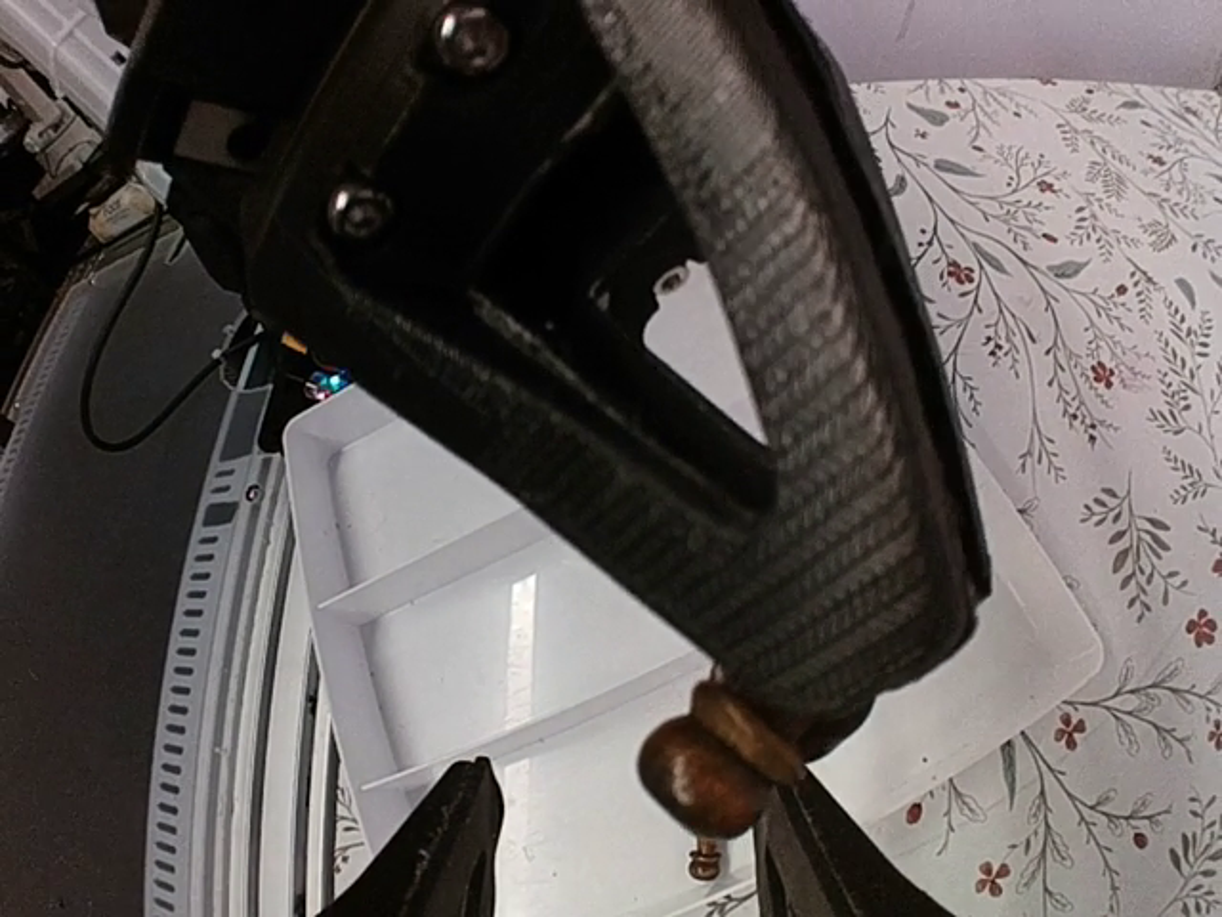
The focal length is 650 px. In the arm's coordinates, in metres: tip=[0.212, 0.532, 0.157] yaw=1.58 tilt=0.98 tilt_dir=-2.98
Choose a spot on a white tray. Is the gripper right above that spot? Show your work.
White tray: at (468, 635)
Where the gripper would land: (709, 789)
Offset right in the image ≈ -0.096 m
Offset up in the image ≈ 0.066 m
Image right, in the arm's axes = (cos(yaw), sin(yaw)) = (cos(1.58), sin(1.58)) = (-0.009, 1.000)
Image up, in the arm's axes = (-sin(yaw), cos(yaw)) = (-1.000, -0.009)
Move = offset right × image right + offset up × image up = -0.096 × (-0.009, 1.000) + 0.066 × (-1.000, -0.009) = (-0.065, -0.097) m
Target = tip + move = (0.212, 0.532) + (-0.065, -0.097) = (0.147, 0.435) m
Distance to move = √((-0.065)² + (-0.097)²) = 0.117 m
Lined up (within 0.02 m)? 0.117 ≥ 0.02, so no
